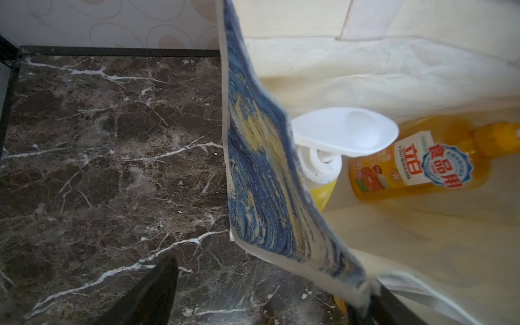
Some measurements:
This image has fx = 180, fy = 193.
Give the two-axis move, ignoring depth, that centers the gripper on the white pump located at column 333, row 132.
right by 36 mm, up by 61 mm
Left/right offset of the big yellow bottle located at column 437, row 158 with respect to the end effector?
right by 228 mm
